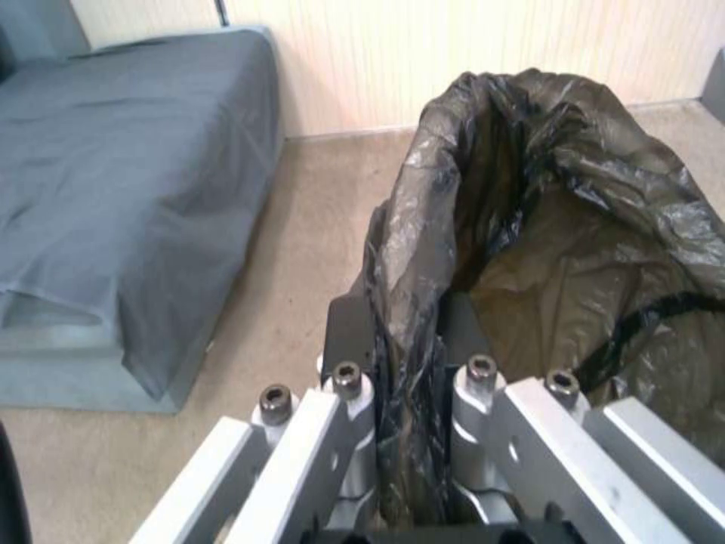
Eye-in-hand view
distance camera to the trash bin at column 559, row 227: 18.7cm
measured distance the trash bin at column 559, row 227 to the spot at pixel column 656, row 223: 3.9cm
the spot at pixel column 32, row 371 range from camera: 62.6cm
